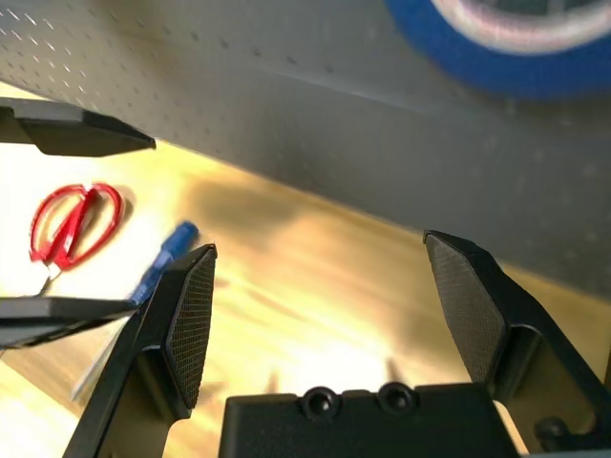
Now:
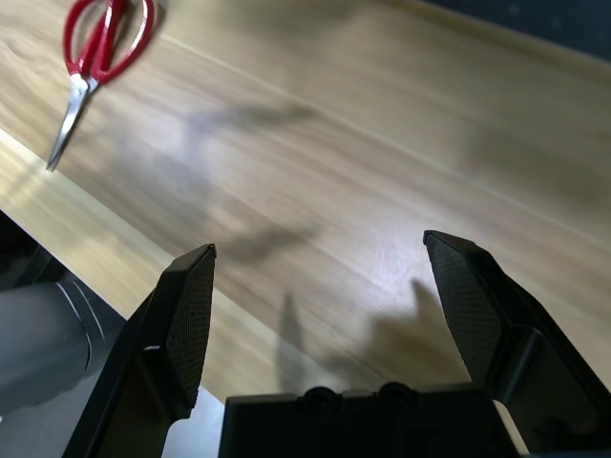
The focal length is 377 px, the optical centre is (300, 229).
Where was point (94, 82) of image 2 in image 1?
[57, 269]
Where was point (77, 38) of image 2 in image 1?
[44, 227]
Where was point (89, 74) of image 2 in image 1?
[52, 261]
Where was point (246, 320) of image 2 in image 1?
out of view
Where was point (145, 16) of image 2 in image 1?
[113, 208]
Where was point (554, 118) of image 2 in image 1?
hidden
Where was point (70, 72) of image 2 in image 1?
[33, 261]
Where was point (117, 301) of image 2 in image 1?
out of view
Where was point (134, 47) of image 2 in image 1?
[99, 236]
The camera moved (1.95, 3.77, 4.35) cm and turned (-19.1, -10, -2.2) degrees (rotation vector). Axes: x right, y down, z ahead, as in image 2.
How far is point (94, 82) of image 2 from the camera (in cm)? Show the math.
In image 1: (57, 269)
Lens distortion: small
Corrected for the turn = (57, 269) rotated by (19.1, 10, 2.2) degrees = (139, 136)
Disparity in y = 136 - 82 = 54 px
Pixels from centre = 136 - 229 = -93 px
Depth = (focal length * move down - pixels from centre * move ahead) / disparity = (377 * 3.77 - (-93) * 4.35) / 54 = (1421.29 - (-404.55)) / 54 = 1825.84 / 54 = 33.8 cm
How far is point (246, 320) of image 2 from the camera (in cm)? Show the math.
In image 1: out of view, so can't triangulate
Depth ~ 25.2 cm
